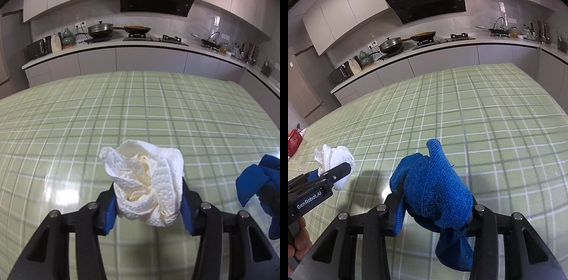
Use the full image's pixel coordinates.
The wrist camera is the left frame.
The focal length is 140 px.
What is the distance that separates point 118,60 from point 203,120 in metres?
1.377

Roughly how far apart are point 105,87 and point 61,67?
1.485 m

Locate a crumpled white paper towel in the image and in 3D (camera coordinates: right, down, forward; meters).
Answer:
(145, 179), at (0.004, 0.029, 0.099)

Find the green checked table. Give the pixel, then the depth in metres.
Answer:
[130, 110], 0.272 metres

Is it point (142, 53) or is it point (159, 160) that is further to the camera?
point (142, 53)

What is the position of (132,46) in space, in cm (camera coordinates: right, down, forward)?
(-9.6, -99.6, 118.4)

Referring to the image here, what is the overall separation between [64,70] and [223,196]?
1.827 meters

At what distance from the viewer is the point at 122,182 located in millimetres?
94

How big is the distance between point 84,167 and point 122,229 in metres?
0.106

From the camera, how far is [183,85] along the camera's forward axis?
0.356 meters

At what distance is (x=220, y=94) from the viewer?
34.8cm

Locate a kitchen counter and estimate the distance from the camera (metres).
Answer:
[152,45], 1.177 metres

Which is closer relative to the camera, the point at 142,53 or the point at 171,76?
the point at 171,76

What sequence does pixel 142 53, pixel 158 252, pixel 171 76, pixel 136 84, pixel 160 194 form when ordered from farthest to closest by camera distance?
1. pixel 142 53
2. pixel 171 76
3. pixel 136 84
4. pixel 158 252
5. pixel 160 194

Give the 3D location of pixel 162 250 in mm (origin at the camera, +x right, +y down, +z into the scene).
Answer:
(24, 128, 117)

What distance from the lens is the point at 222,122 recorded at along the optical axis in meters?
0.261

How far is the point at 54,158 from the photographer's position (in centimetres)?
19.5

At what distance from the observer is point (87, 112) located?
0.270 m

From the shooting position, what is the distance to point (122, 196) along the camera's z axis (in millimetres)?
94

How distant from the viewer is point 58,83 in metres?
0.381
